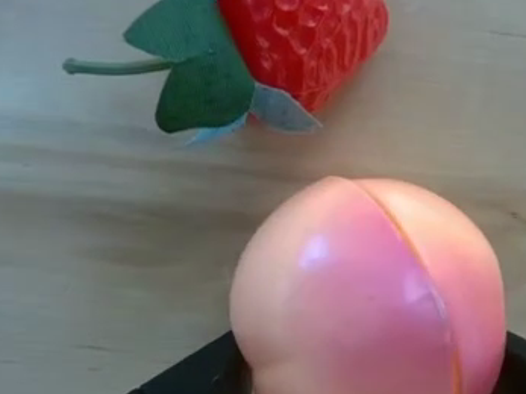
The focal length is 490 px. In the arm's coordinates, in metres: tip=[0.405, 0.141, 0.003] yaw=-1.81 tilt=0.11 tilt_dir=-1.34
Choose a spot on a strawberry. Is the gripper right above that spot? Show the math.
Strawberry: pixel (297, 35)
Where the gripper would land: (378, 353)
Offset right in the picture ≈ -0.017 m
Offset up in the picture ≈ 0.062 m
Picture right, in the arm's axes = (cos(yaw), sin(yaw)) = (cos(-1.81), sin(-1.81)) = (-0.237, -0.972)
Picture up, in the arm's axes = (-sin(yaw), cos(yaw)) = (0.972, -0.237)
Move = offset right × picture right + offset up × picture up = -0.017 × (-0.237, -0.972) + 0.062 × (0.972, -0.237) = (0.064, 0.002) m
Goal = tip + move = (0.405, 0.141) + (0.064, 0.002) = (0.469, 0.143) m
Distance to move = √(0.064² + 0.002²) = 0.064 m
Lined up (within 0.02 m)? 0.064 ≥ 0.02, so no
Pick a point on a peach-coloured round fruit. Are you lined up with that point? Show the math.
Peach-coloured round fruit: pixel (366, 332)
Where the gripper would land: (378, 353)
Offset right in the picture ≈ -0.007 m
Offset up in the picture ≈ 0.017 m
Picture right, in the arm's axes = (cos(yaw), sin(yaw)) = (cos(-1.81), sin(-1.81)) = (-0.237, -0.972)
Picture up, in the arm's axes = (-sin(yaw), cos(yaw)) = (0.972, -0.237)
Move = offset right × picture right + offset up × picture up = -0.007 × (-0.237, -0.972) + 0.017 × (0.972, -0.237) = (0.018, 0.003) m
Goal = tip + move = (0.405, 0.141) + (0.018, 0.003) = (0.423, 0.144) m
Distance to move = √(0.018² + 0.003²) = 0.018 m
Lined up (within 0.02 m)? 0.018 < 0.02, so yes
